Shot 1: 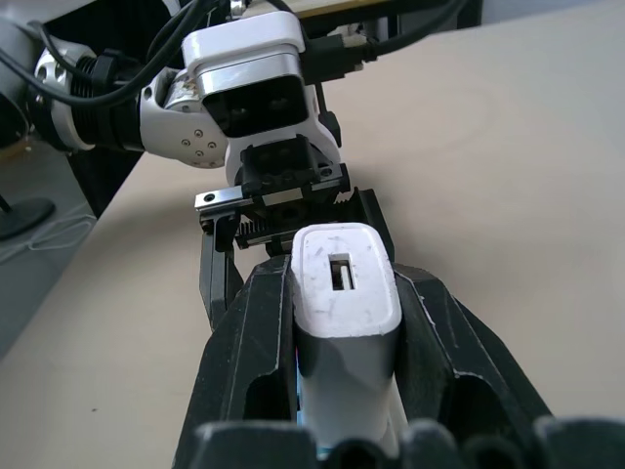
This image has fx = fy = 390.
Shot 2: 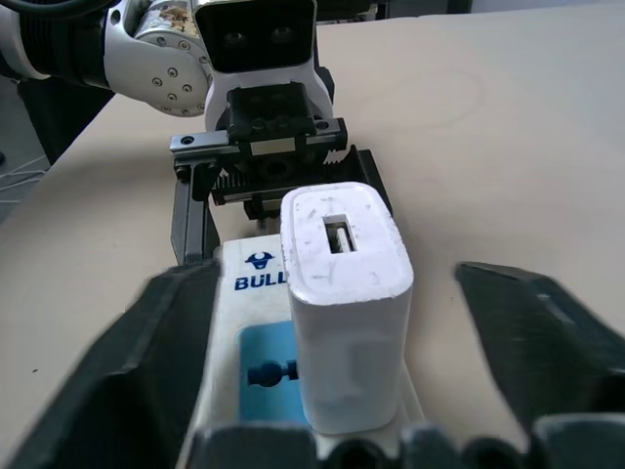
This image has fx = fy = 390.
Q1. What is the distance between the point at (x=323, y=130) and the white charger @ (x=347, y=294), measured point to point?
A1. approx. 0.107 metres

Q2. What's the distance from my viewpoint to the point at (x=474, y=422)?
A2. approx. 0.128 metres

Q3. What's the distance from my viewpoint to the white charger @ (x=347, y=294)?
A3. approx. 0.070 metres

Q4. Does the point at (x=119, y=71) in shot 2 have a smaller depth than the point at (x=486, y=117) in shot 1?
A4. yes

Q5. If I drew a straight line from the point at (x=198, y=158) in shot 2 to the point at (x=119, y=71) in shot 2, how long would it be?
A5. approx. 0.114 metres

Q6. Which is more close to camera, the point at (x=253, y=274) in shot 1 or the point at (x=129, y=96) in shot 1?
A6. the point at (x=253, y=274) in shot 1

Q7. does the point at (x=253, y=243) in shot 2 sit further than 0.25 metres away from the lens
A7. no

